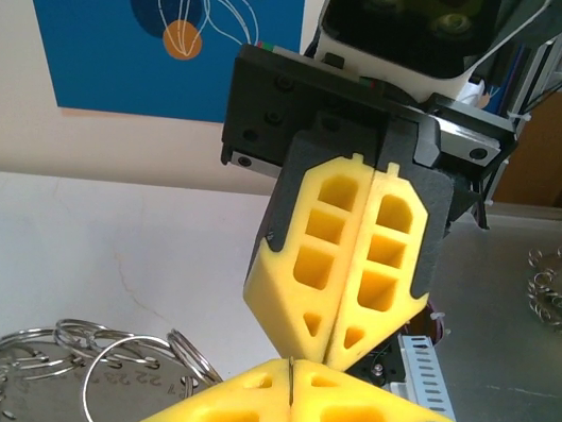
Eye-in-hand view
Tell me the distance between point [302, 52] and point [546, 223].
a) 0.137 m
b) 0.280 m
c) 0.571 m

c) 0.571 m

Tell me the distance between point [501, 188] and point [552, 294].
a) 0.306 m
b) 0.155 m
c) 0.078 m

a) 0.306 m

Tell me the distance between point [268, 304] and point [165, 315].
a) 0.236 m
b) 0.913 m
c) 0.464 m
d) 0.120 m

c) 0.464 m

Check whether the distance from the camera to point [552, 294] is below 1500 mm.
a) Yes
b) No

a) Yes

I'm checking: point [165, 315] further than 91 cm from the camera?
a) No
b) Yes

a) No

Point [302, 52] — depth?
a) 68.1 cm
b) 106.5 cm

a) 68.1 cm

